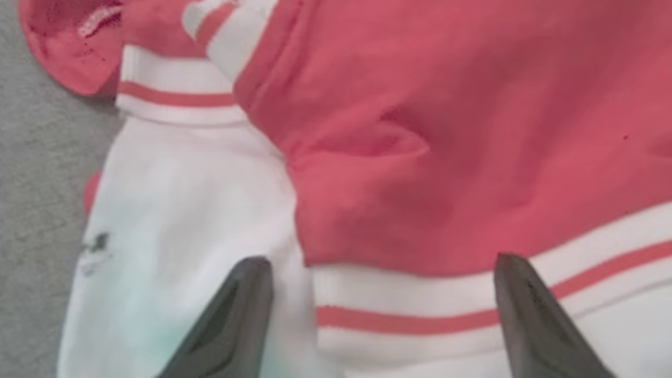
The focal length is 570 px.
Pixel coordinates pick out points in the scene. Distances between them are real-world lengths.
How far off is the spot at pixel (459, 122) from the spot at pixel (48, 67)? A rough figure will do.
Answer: 0.12 m
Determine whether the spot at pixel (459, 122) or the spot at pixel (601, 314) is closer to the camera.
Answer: The spot at pixel (601, 314)
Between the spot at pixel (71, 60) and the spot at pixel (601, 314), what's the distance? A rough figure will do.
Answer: 0.16 m
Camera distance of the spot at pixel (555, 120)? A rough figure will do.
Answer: 0.13 m
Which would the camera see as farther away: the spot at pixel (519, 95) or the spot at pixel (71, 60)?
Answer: The spot at pixel (71, 60)
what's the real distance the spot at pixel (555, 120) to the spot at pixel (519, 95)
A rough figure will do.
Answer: 0.01 m
